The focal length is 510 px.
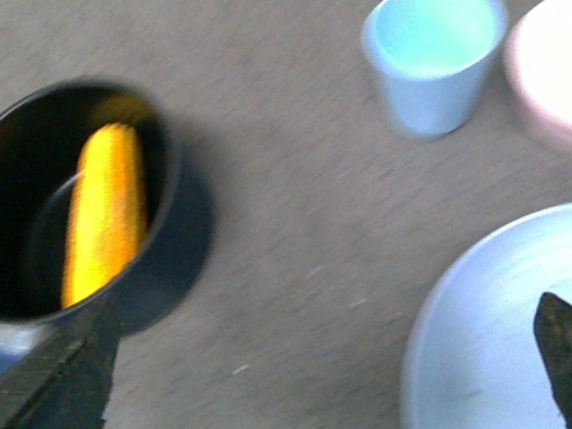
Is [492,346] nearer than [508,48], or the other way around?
[492,346]

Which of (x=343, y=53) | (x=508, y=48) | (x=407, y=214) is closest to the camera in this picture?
(x=407, y=214)

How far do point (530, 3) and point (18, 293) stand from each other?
442 mm

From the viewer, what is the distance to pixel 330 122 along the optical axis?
1.293 feet

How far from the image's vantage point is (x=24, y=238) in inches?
15.34

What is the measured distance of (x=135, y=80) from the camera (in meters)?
0.464

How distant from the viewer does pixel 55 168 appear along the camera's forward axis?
1.296 ft

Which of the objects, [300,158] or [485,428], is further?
[300,158]

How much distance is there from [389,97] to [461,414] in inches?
7.74

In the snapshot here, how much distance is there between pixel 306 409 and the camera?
31.2 centimetres

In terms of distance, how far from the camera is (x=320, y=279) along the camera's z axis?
13.52 inches

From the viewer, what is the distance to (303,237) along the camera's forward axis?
359 millimetres

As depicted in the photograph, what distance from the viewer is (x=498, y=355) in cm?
28.9

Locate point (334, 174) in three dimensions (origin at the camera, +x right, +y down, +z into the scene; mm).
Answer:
(36, -29, 375)

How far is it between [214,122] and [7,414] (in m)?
0.369

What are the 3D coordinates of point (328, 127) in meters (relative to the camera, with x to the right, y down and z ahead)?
(0.033, -0.068, 0.393)

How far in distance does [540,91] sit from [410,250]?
13.7 cm

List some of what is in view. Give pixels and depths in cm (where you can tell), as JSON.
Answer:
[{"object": "plate", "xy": [530, 352]}, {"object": "pot", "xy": [58, 215], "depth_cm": 40.3}]
